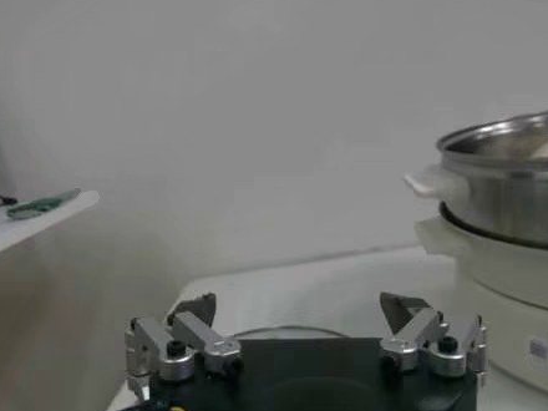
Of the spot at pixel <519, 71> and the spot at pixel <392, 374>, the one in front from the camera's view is the spot at pixel <392, 374>.
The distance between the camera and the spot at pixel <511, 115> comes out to 67.0 cm.
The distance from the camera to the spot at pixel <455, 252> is 39.4 cm.
